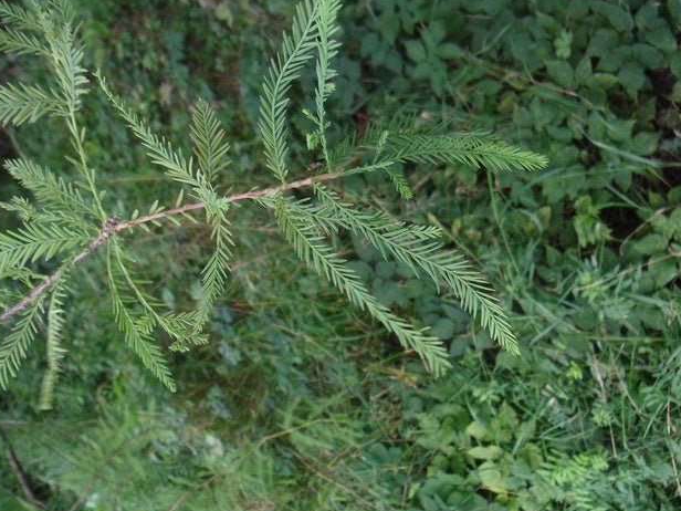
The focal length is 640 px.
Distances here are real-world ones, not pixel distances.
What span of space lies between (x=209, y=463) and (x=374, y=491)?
75 centimetres

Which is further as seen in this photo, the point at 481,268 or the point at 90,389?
the point at 90,389

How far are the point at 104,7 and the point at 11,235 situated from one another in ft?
6.72

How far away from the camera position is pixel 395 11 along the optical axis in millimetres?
2506

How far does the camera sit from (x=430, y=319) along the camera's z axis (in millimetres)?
2315

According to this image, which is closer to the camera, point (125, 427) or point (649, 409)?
point (649, 409)

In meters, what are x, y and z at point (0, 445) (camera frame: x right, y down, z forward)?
(-1.57, 0.88, 2.97)

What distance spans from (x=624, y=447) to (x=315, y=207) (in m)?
1.42

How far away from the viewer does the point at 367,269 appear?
7.75 feet

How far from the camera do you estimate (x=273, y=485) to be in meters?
2.61

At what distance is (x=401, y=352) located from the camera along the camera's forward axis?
8.05ft

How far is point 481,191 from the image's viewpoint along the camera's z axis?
2.34m

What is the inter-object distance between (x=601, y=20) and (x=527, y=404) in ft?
4.43

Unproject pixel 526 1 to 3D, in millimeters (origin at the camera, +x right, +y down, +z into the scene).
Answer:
(674, -918, 2321)

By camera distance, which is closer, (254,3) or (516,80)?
(516,80)

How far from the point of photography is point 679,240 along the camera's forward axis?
2.05m

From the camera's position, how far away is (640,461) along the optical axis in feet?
6.58

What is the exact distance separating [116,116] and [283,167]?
196 cm

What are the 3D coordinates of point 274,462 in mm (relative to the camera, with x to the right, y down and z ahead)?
(-268, 845, 2616)

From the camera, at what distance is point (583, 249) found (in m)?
2.21

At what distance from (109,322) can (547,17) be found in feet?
7.28
